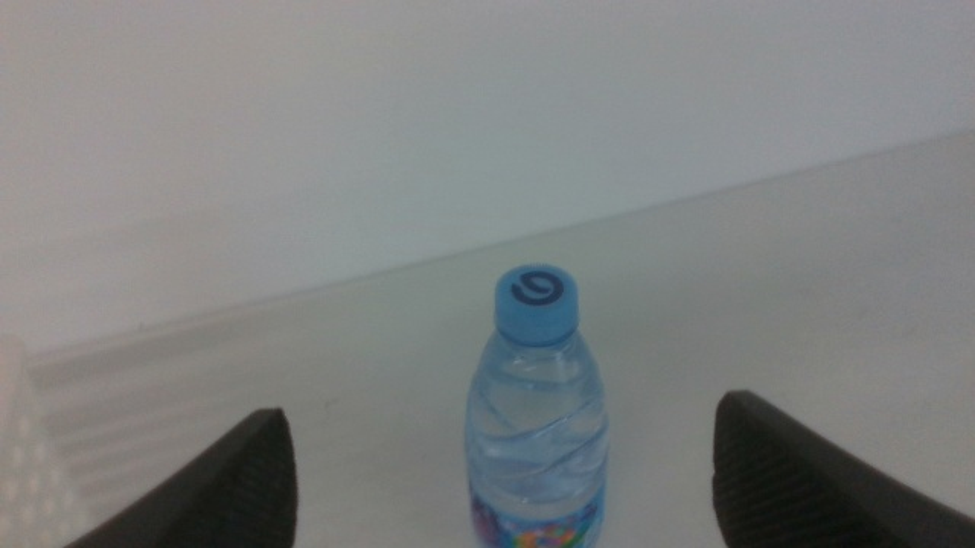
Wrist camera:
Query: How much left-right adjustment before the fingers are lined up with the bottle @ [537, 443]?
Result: 1.6 centimetres to the right
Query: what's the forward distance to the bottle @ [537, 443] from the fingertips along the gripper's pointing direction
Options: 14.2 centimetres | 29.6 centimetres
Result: 14.2 centimetres
